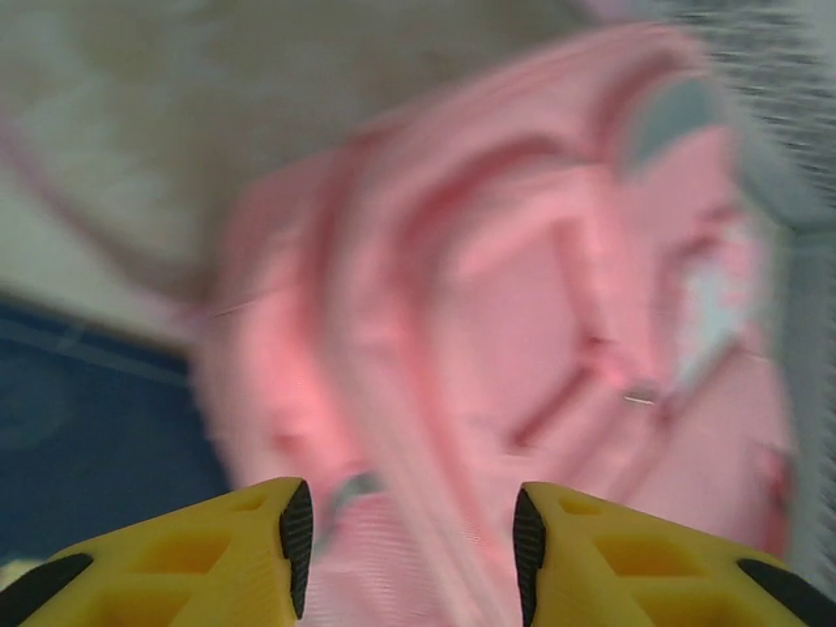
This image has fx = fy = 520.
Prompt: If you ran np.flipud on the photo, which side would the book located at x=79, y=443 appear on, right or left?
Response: Left

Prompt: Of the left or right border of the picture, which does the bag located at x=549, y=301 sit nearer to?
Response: Right

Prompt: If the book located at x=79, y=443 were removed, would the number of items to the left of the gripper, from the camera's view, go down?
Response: Yes

